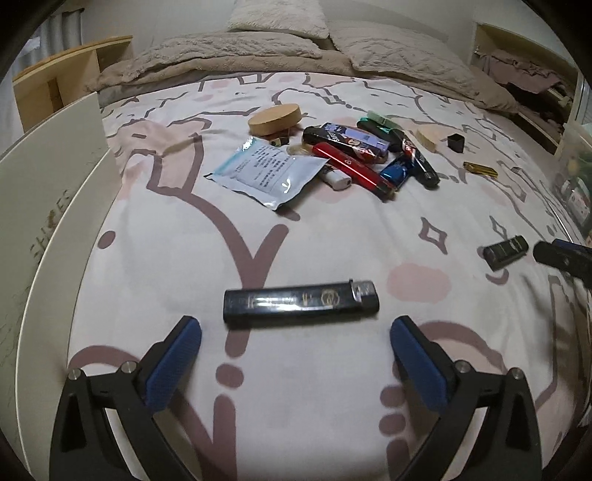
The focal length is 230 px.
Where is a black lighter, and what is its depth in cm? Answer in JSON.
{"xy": [300, 303], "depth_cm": 11.0}
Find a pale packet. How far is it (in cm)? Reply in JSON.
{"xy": [268, 172], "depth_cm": 17.9}
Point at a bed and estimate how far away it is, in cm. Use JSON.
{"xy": [333, 229], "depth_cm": 14.9}
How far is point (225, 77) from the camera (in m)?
0.519
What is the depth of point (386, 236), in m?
0.145
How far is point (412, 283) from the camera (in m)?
0.123
